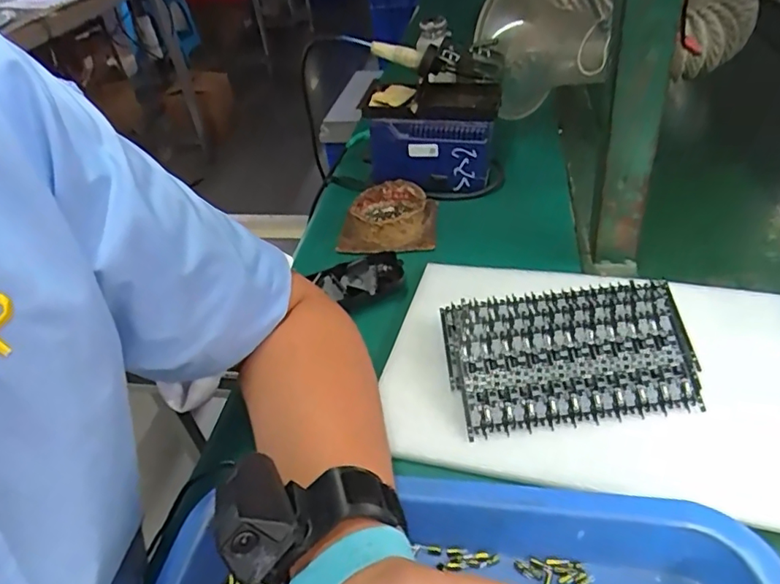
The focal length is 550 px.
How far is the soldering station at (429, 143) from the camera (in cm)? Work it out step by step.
Edges: (359, 105), (500, 104)
True size ≈ 17.3 cm
Size in the image = √((500 − 359)² + (105 − 104)²) = 141 px
Depth = focal length × true size ÷ size in the image = 550 × 17.3 ÷ 141 = 67.5 cm
